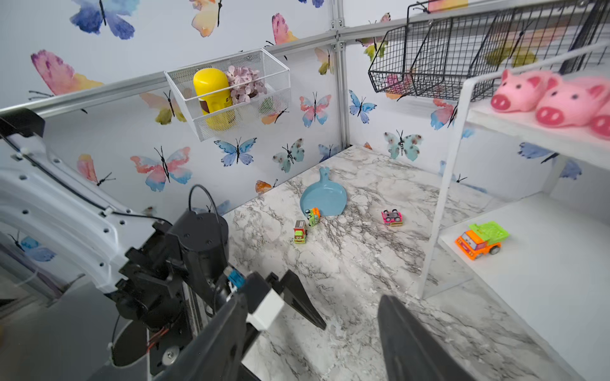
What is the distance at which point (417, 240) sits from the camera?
50.6 cm

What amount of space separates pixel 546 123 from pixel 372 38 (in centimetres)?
64.5

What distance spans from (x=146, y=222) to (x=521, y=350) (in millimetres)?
580

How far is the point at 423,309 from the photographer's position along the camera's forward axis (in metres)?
0.391

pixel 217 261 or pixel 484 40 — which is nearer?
pixel 217 261

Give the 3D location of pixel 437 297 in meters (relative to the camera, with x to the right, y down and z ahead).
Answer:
(0.246, 0.190, 0.402)

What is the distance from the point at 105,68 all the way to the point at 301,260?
621 mm

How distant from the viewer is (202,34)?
1.878 feet

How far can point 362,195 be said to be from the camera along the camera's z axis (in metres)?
0.663

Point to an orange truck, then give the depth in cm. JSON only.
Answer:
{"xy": [482, 238], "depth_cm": 26.4}

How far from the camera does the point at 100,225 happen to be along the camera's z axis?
0.258 metres

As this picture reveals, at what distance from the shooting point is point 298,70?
75.0 centimetres

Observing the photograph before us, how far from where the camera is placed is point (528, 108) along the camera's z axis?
181 millimetres

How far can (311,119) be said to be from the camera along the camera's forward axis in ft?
2.799

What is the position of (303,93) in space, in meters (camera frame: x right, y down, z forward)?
(-0.012, -0.331, 0.793)

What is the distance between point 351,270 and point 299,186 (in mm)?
361

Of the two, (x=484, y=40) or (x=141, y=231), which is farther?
(x=484, y=40)

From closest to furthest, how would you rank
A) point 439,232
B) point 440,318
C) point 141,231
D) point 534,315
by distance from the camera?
point 534,315 < point 141,231 < point 439,232 < point 440,318
